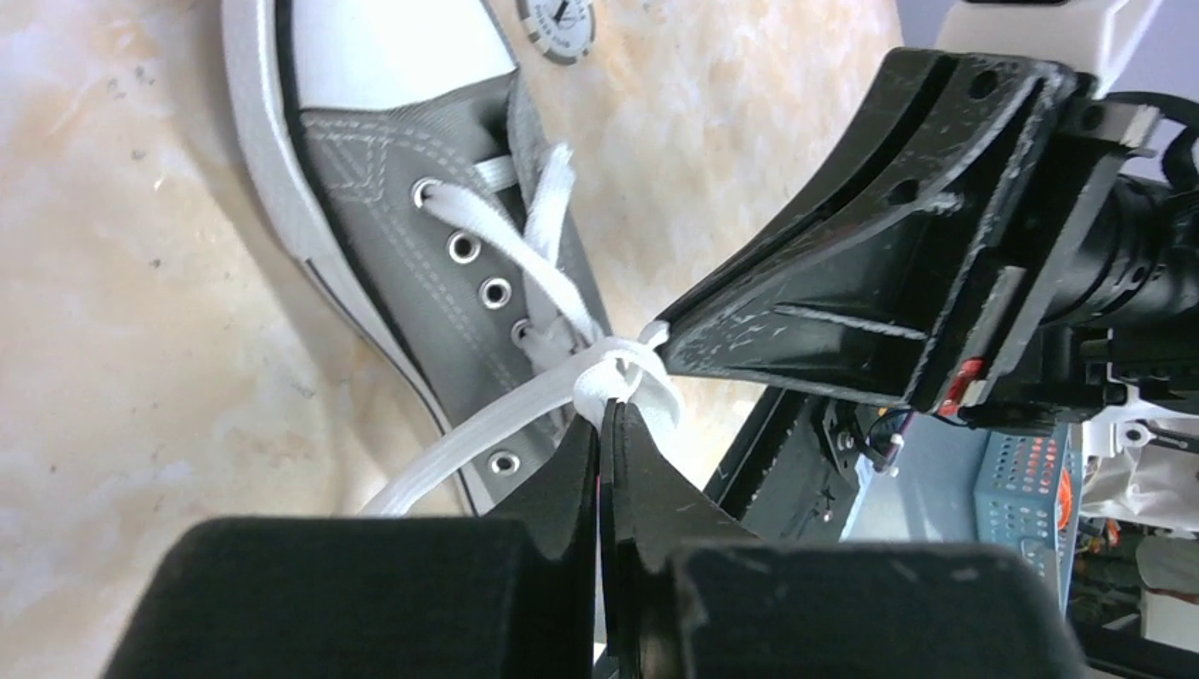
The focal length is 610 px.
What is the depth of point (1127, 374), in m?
0.248
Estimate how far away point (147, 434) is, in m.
0.149
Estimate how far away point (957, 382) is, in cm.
18.3
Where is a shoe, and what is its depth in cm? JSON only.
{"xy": [402, 159], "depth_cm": 15.0}
